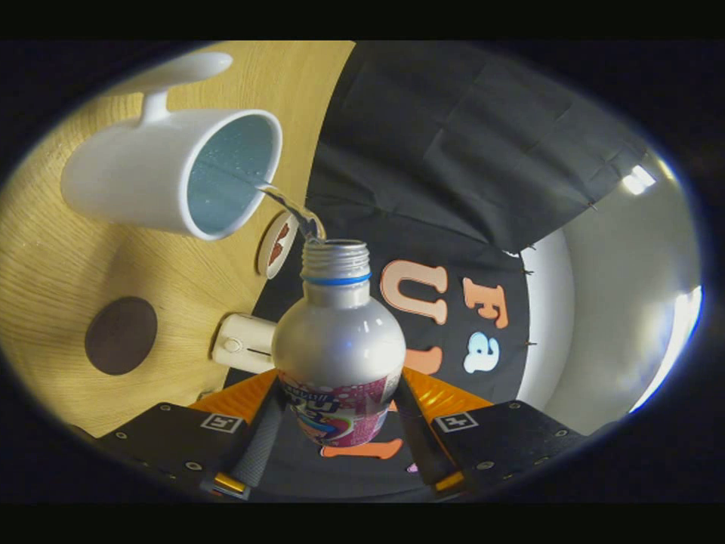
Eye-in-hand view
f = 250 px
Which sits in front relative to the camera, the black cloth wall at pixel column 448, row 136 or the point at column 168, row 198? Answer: Between the black cloth wall at pixel column 448, row 136 and the point at column 168, row 198, the one closer to the camera is the point at column 168, row 198.
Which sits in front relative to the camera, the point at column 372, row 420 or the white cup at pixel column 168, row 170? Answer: Between the point at column 372, row 420 and the white cup at pixel column 168, row 170, the one closer to the camera is the white cup at pixel column 168, row 170.
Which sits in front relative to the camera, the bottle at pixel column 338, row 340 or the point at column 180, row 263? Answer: Between the bottle at pixel column 338, row 340 and the point at column 180, row 263, the one closer to the camera is the bottle at pixel column 338, row 340.
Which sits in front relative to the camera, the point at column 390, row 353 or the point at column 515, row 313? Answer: Between the point at column 390, row 353 and the point at column 515, row 313, the one closer to the camera is the point at column 390, row 353.
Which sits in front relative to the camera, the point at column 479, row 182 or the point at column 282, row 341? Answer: Between the point at column 479, row 182 and the point at column 282, row 341, the one closer to the camera is the point at column 282, row 341.
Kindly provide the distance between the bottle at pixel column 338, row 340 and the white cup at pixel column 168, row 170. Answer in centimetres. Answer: Between the bottle at pixel column 338, row 340 and the white cup at pixel column 168, row 170, the distance is 9.4 cm.
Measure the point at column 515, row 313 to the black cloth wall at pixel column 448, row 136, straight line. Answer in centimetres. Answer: A string stretched from the point at column 515, row 313 to the black cloth wall at pixel column 448, row 136 would measure 85.2 cm.
